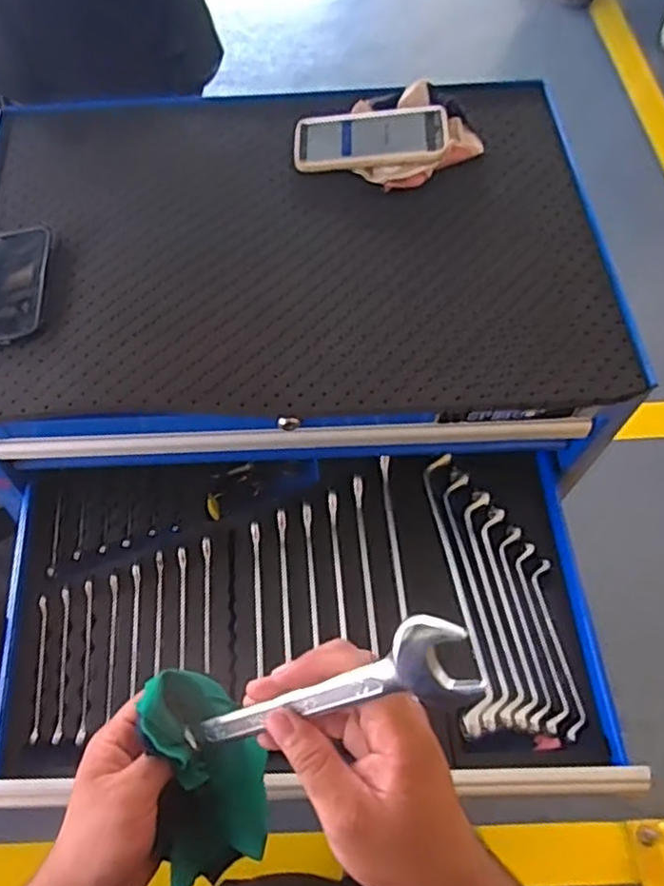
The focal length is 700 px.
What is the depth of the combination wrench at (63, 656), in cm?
71.3
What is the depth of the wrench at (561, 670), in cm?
70.2
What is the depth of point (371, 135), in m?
0.79
